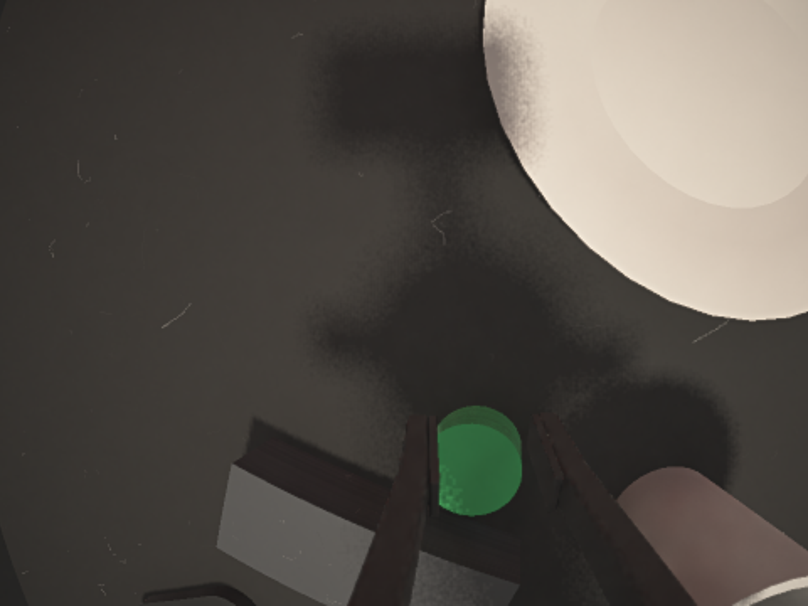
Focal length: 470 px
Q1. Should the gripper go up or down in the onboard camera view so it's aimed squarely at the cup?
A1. down

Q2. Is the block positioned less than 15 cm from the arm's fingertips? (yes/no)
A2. yes

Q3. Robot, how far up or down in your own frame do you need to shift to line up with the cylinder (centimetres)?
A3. down by 2.6 cm

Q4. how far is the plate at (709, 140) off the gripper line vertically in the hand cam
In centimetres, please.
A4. up by 8.7 cm

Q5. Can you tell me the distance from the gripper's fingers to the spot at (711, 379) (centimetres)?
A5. 10.3 cm

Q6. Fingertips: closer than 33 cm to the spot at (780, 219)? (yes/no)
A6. yes

